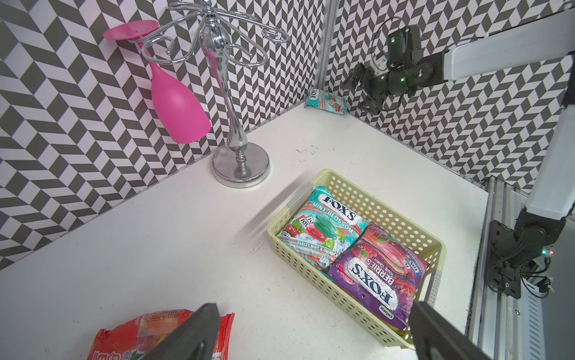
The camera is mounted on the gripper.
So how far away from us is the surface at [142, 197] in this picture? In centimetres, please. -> The depth is 45.0 centimetres.
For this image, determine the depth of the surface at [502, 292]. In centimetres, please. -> Around 43.3 centimetres.
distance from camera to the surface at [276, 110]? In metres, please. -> It's 0.700 metres away.
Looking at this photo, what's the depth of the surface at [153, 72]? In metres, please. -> The surface at [153, 72] sits about 0.336 metres away.
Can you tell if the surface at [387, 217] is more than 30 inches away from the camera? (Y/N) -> N
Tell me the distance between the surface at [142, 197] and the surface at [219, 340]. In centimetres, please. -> 34.3 centimetres or so.
